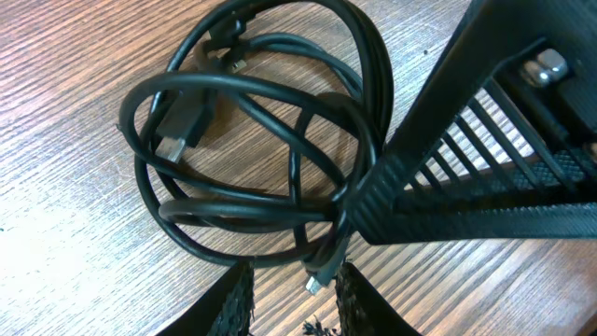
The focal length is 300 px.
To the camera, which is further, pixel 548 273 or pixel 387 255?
pixel 548 273

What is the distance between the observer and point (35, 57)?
6.02 inches

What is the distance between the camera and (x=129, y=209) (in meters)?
0.163

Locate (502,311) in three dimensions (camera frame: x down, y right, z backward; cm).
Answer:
(10.6, 15.2, -22.3)

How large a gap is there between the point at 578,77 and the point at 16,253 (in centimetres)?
22.7

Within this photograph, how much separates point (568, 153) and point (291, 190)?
0.400 feet

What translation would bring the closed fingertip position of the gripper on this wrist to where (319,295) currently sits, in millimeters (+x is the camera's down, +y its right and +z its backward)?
(45, 14, -94)

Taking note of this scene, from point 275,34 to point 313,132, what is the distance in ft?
0.200

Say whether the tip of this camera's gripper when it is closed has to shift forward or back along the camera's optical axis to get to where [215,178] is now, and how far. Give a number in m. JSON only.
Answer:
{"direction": "forward", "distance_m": 0.079}

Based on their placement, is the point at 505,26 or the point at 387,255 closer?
the point at 505,26

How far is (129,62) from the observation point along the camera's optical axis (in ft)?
0.535

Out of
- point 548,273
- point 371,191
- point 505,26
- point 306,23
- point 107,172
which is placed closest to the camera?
point 505,26

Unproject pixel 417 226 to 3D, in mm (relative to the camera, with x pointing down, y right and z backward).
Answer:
(17, 35, -89)

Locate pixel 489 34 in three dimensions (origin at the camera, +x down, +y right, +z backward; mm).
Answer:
(-28, 39, -61)

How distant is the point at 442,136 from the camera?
7.7cm

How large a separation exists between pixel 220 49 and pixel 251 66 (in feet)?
0.064

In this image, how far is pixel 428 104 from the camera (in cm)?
7.4

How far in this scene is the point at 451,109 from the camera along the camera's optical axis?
0.072m

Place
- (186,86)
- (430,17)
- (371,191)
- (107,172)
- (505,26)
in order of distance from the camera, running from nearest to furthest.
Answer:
(505,26)
(371,191)
(186,86)
(107,172)
(430,17)

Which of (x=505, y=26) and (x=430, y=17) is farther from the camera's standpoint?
(x=430, y=17)

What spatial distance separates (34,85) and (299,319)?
7.66 inches

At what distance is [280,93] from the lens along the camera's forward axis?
0.377 ft

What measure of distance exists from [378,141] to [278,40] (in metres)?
0.101

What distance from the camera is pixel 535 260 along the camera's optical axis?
0.757 feet

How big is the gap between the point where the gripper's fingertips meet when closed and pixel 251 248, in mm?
89

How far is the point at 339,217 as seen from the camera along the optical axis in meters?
0.112

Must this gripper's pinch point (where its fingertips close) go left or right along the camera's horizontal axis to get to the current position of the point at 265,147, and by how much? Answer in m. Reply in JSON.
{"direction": "left", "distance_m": 0.019}
